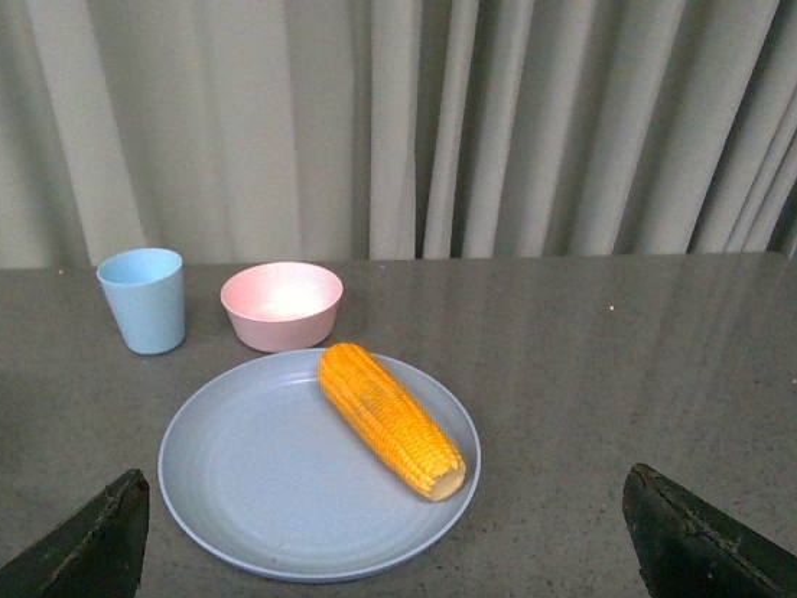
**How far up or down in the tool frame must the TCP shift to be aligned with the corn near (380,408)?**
Down by 0.173 metres

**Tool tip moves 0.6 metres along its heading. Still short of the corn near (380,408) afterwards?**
Nope

